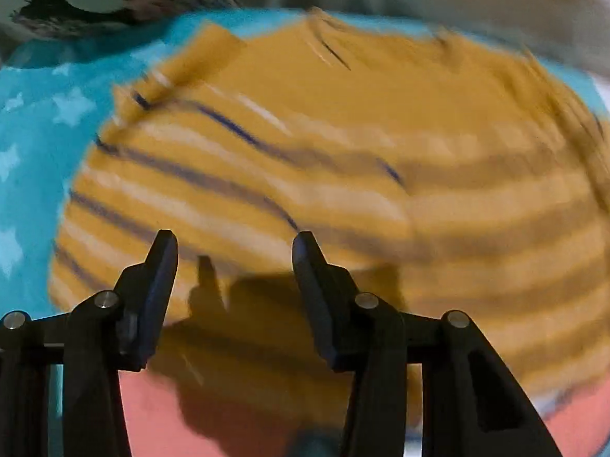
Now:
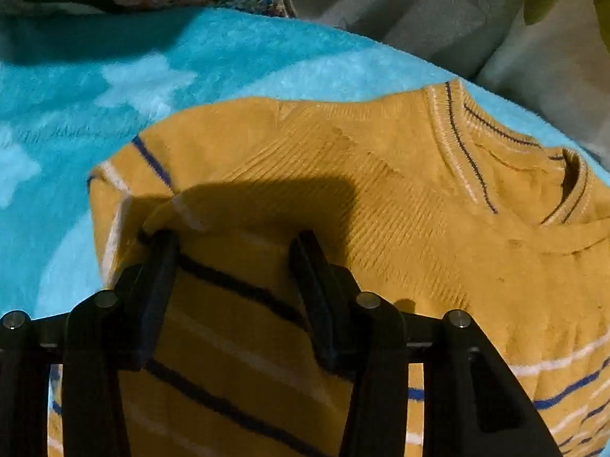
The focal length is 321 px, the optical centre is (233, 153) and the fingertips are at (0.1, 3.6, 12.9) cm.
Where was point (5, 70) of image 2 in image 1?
[74, 66]
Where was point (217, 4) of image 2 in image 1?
[189, 12]
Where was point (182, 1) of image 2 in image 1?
[170, 12]
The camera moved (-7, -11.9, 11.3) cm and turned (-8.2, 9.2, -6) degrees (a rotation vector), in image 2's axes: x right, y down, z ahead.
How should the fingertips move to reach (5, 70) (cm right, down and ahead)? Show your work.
Same point in image 1: (74, 66)
Lens distortion: too large to triangulate
Depth by eye ≈ 18.9 cm
Right of the camera ≈ -17.0 cm
Down from the camera ≈ -6.2 cm
Offset = (right, down, depth) − fingertips = (-17.0, -6.2, 18.9) − (0.1, 3.6, 12.9) = (-17.1, -9.8, 6.0) cm
Between the fingers? no
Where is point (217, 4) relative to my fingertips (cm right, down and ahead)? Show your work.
Same point in image 1: (189, 12)
Lens distortion: small
With the camera's turn undone = (189, 12) rotated by (8.2, -9.2, 6) degrees = (149, -60)
Disparity in x = 149 − 217 = -68 px
Pixels from centre = 149 − 233 = -84 px
Depth = (focal length × move right − pixels from centre × move ahead) ÷ disparity = (321 × (-7) − (-84) × 11.3) ÷ (-68) = (-2247 − (-949.2)) ÷ (-68) = -1297.8 ÷ (-68) = 19.1 cm
Right of the camera ≈ -1.0 cm
Down from the camera ≈ -9.6 cm
Offset = (right, down, depth) − fingertips = (-1.0, -9.6, 19.1) − (0.1, 3.6, 12.9) = (-1.1, -13.2, 6.2) cm
Between the fingers? no
